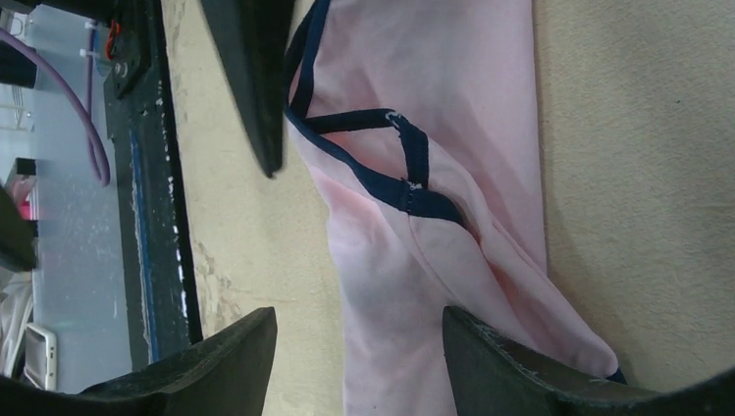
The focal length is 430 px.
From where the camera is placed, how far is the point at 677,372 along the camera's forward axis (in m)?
0.11

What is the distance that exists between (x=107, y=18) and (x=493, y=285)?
439mm

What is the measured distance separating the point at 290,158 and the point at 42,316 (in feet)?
2.10

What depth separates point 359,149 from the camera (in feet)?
0.54

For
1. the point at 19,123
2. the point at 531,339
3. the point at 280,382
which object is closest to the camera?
the point at 531,339

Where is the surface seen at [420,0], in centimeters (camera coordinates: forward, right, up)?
(16.3, 2.0, 7.9)

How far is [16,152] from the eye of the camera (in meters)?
0.78

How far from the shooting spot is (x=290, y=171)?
227 mm

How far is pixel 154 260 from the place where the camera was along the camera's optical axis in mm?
346

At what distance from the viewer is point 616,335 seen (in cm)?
12.0

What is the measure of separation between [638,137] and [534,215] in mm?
36

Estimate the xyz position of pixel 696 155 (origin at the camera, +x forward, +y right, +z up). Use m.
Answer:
(0.109, 0.084, 0.013)

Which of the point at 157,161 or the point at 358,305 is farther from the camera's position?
the point at 157,161

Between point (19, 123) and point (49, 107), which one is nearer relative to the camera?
point (49, 107)

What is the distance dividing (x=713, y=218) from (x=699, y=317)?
2.5 cm

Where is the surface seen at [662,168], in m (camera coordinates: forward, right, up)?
(0.113, 0.079, 0.011)

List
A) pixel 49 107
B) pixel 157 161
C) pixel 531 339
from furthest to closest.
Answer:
1. pixel 49 107
2. pixel 157 161
3. pixel 531 339

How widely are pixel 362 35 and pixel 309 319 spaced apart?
0.14 m

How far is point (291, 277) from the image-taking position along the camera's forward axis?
225 mm

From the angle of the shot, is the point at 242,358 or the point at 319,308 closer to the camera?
the point at 242,358

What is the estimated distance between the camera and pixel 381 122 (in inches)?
6.16

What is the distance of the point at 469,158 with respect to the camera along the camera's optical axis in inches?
5.85

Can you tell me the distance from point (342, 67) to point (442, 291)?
0.10 meters
